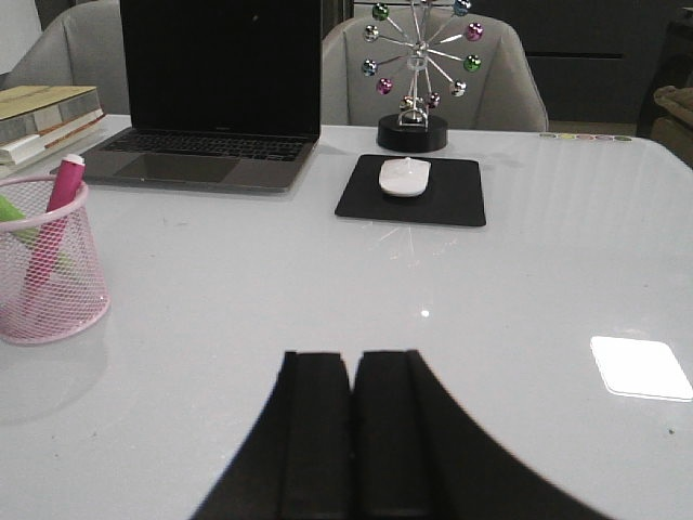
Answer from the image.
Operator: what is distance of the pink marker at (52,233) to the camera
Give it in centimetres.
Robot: 36.7 cm.
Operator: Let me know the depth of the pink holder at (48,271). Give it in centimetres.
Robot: 37.4 cm.
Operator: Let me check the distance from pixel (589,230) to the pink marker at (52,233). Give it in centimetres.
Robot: 49.3 cm.
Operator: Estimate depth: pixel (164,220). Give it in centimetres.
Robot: 57.2 cm.
